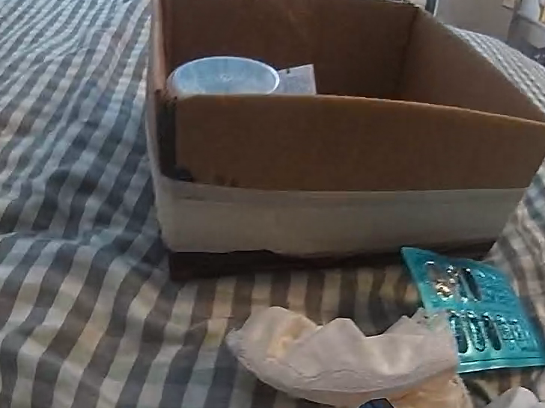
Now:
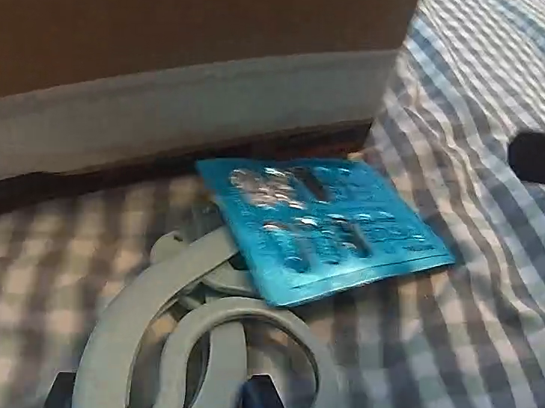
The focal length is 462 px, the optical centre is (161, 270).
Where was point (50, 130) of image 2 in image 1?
[288, 221]
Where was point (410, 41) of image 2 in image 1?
hidden
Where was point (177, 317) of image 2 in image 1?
hidden
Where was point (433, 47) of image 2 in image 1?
hidden
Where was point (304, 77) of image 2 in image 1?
[462, 205]
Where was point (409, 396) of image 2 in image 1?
out of view
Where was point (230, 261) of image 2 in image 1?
hidden
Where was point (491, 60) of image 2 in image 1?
out of view
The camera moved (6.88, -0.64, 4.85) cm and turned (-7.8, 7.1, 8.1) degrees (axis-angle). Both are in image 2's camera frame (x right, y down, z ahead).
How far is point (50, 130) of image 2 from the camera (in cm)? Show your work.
In image 1: (288, 221)
Lens distortion: too large to triangulate
Depth by eye ≈ 16.2 cm
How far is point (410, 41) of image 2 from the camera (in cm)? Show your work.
In image 1: hidden, so can't triangulate
Depth by eye ≈ 28.3 cm
